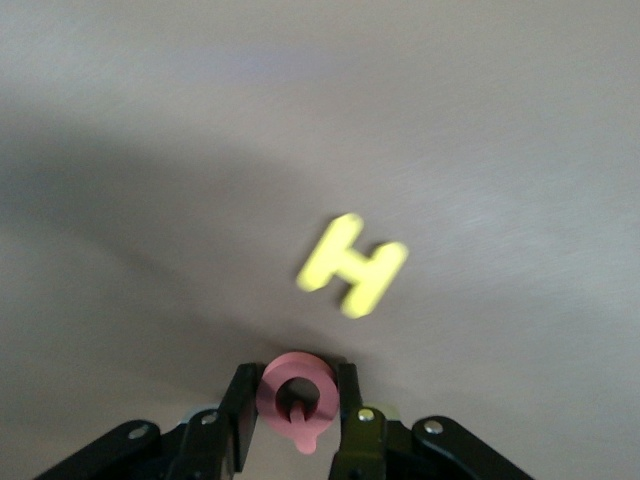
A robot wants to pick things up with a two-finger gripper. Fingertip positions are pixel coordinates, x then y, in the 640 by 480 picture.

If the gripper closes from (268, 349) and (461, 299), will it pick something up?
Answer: No

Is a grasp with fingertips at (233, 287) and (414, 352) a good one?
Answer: No

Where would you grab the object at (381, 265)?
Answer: [[292, 232], [407, 296]]

